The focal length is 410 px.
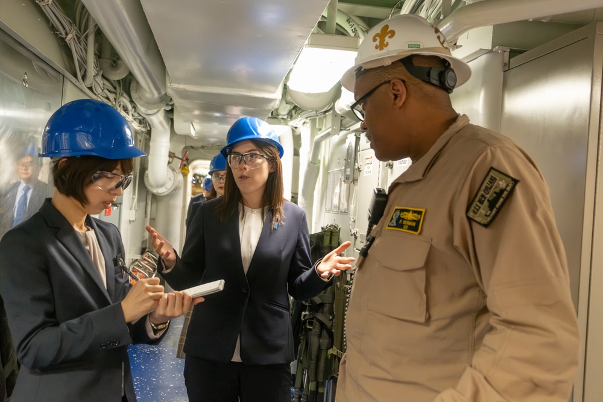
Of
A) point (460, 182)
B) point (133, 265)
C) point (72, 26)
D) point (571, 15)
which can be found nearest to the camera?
point (460, 182)

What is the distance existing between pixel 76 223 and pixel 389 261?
1.07 meters

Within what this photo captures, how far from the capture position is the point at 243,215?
201cm

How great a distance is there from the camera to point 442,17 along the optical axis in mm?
1992

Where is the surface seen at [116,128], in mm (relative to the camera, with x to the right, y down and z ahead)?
(-644, -254, 1414)

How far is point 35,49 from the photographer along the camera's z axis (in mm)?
2408

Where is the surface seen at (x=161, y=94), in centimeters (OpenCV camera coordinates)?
(-141, -108, 409)

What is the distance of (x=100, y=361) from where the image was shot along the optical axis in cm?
129

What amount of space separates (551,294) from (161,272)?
154cm

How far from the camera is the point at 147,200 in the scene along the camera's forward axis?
23.0 feet

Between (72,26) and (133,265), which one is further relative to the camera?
(72,26)

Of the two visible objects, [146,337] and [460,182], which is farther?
[146,337]

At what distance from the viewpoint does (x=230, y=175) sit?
81.0 inches

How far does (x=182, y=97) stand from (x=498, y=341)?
335 cm

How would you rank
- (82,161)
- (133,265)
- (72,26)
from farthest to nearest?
(72,26) → (133,265) → (82,161)

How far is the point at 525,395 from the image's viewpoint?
775 millimetres

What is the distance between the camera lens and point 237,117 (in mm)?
4473

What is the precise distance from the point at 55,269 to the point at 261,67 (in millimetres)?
2008

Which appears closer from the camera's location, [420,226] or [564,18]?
[420,226]

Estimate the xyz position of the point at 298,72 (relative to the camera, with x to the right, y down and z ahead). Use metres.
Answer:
(-0.03, -1.02, 3.21)

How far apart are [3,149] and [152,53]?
1.41 metres

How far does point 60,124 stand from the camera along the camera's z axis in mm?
1359

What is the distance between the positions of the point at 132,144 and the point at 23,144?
1345 millimetres
